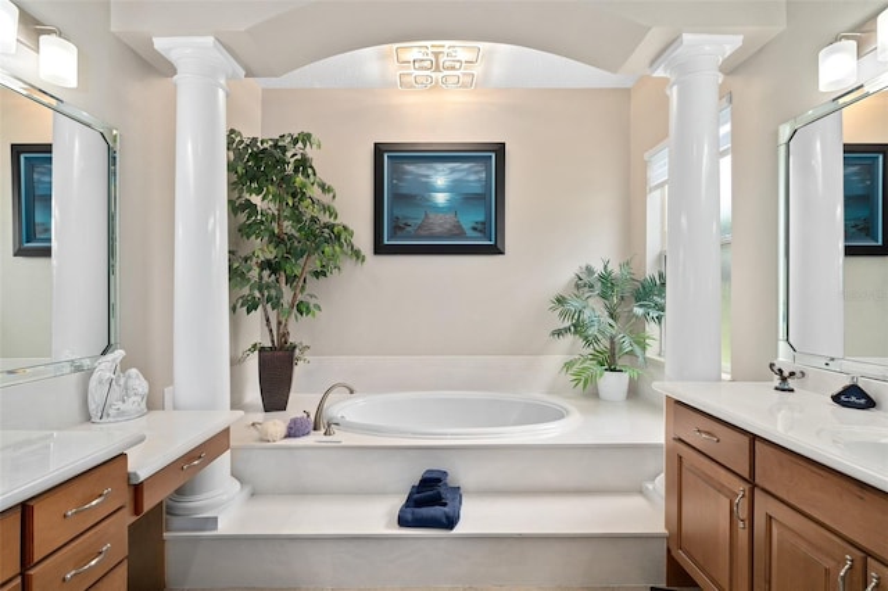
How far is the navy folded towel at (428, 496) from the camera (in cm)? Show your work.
Edges: (407, 497), (446, 497)
Actual span ≈ 17.1 cm
Span in pixels = 446 - 407 = 39 px
Focal length ≈ 520 px
Depth = focal length * actual span / span in pixels = 520 * 17.1 / 39 = 228.0 cm
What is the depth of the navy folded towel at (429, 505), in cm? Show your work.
Edges: (399, 509), (461, 509)
Actual span ≈ 26.4 cm
Span in pixels = 461 - 399 = 62 px
Depth = focal length * actual span / span in pixels = 520 * 26.4 / 62 = 221.4 cm
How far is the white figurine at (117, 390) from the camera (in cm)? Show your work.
Edges: (116, 349), (116, 422)
Actual span ≈ 28.0 cm
Span in pixels = 422 - 349 = 73 px
Depth = focal length * actual span / span in pixels = 520 * 28.0 / 73 = 199.5 cm
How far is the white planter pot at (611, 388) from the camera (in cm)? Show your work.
Edges: (597, 386), (629, 386)
Actual span ≈ 22.6 cm
Span in pixels = 629 - 597 = 32 px
Depth = focal length * actual span / span in pixels = 520 * 22.6 / 32 = 367.2 cm
